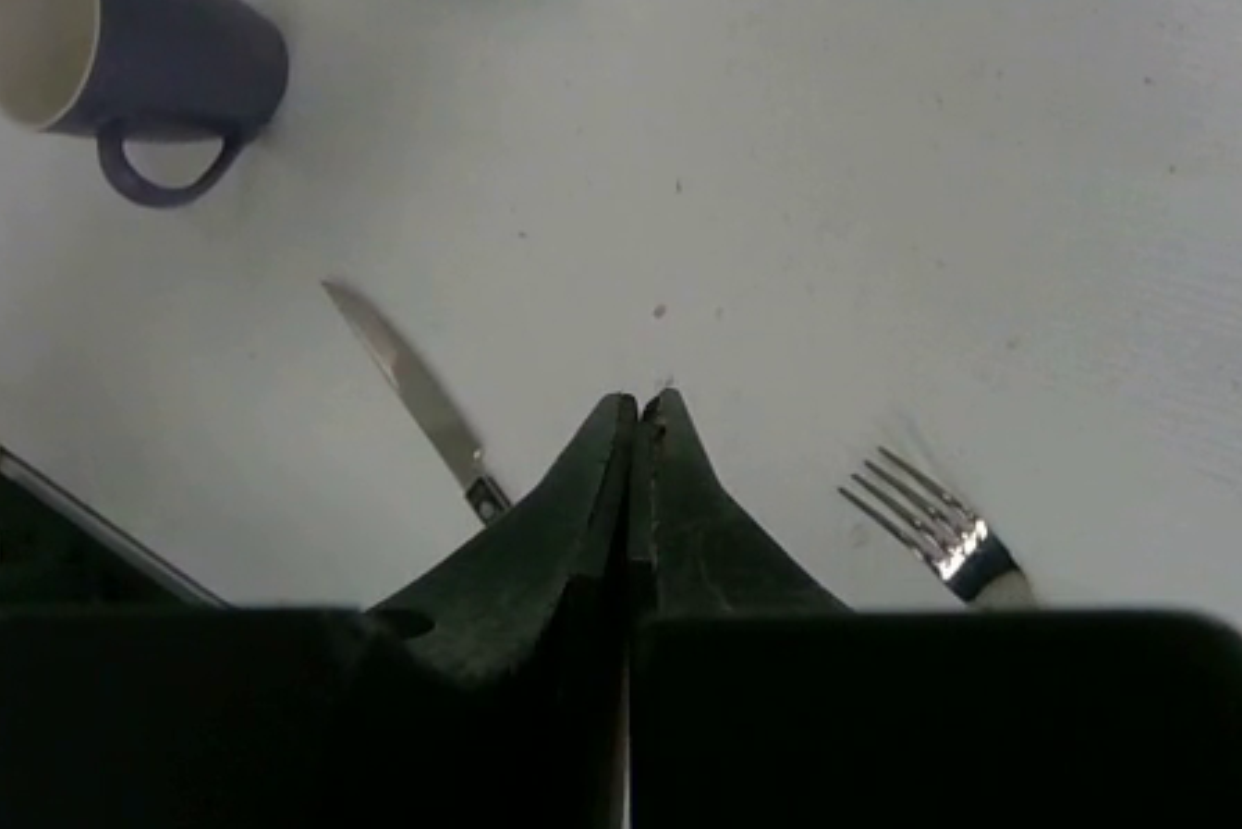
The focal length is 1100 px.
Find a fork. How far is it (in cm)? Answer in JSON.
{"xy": [907, 500], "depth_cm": 36.1}
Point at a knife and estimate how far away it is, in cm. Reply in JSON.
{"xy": [428, 400], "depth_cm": 45.7}
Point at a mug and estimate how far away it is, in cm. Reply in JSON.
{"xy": [112, 48], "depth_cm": 41.7}
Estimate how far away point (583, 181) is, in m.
0.427
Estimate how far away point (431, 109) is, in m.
0.464
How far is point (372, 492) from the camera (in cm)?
47.3
